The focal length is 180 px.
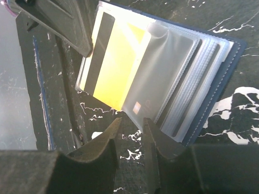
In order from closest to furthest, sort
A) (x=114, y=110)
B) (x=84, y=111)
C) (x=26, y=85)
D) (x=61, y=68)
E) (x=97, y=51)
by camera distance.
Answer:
(x=97, y=51), (x=114, y=110), (x=84, y=111), (x=61, y=68), (x=26, y=85)

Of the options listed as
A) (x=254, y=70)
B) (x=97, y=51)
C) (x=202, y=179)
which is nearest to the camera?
(x=202, y=179)

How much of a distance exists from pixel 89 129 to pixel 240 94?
0.192 m

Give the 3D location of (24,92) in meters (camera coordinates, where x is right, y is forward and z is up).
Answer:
(-0.219, 0.371, 0.009)

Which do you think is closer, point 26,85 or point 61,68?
point 61,68

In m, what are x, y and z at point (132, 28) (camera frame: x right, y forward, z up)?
(0.002, 0.149, 0.058)

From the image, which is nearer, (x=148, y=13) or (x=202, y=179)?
(x=202, y=179)

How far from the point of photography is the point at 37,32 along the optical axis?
0.333m

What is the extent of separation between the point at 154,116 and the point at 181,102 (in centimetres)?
2.6

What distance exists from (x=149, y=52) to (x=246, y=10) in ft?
0.265

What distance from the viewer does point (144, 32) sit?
14.6 centimetres

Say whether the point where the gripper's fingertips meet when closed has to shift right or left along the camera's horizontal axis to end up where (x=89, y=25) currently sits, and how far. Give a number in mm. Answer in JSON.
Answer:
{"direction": "left", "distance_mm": 34}

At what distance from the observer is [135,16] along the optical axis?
147 mm

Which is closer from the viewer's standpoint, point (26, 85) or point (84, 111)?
point (84, 111)

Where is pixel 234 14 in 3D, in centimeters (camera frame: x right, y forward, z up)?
(8.4, 13.8, 6.7)

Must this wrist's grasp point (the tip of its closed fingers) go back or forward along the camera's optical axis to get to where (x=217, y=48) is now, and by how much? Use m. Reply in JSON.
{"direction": "back", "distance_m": 0.020}

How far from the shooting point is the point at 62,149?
0.976 ft

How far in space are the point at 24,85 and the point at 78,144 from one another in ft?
0.631

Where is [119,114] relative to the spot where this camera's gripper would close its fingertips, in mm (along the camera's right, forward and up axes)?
(-9, 66, -2)

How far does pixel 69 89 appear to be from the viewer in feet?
0.926

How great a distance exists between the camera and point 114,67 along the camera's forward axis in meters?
0.168

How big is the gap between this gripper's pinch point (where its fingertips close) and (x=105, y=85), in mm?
47

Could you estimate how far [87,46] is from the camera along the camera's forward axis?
167 millimetres

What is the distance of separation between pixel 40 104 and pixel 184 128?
0.924 ft

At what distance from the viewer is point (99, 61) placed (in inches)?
6.78

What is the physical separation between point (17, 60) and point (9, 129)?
0.171m

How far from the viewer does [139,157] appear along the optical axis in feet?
0.652
